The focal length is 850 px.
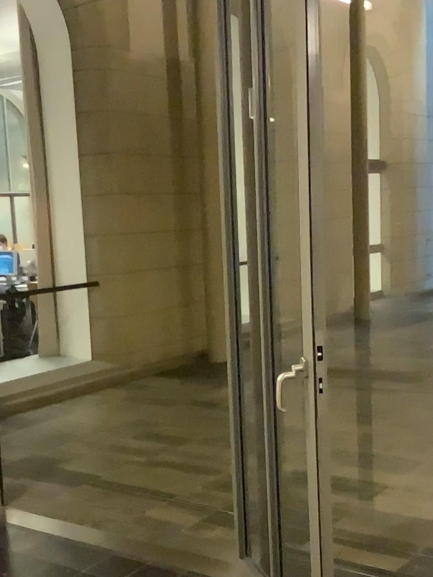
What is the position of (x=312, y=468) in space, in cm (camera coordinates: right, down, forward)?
(29, 56, 261)

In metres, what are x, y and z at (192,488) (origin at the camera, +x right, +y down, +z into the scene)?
(-0.13, 1.10, 4.60)

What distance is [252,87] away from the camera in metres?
3.25

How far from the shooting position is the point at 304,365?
2.58 meters

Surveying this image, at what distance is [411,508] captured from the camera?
411 centimetres

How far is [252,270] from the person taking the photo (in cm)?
321

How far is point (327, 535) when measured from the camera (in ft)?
8.81

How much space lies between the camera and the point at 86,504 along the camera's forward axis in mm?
4402

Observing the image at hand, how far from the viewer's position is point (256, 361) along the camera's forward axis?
10.7 feet

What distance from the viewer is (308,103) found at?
2.47m

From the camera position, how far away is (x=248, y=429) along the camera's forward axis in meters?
3.31

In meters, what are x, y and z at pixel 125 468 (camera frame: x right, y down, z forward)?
(-0.54, 1.06, 4.94)
